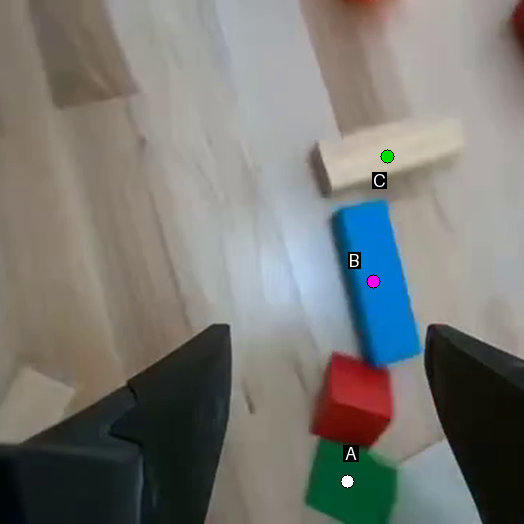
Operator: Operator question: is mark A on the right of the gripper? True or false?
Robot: True.
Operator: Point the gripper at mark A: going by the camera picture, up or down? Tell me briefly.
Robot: Move down in the image.
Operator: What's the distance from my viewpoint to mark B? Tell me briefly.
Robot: Its depth is about 21.8 centimetres.
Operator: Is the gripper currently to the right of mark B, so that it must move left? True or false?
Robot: False.
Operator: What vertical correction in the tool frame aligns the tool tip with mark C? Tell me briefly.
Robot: 2.4 centimetres up in the tool frame.
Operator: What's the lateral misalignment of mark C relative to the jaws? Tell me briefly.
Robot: About 3.5 centimetres to the right.
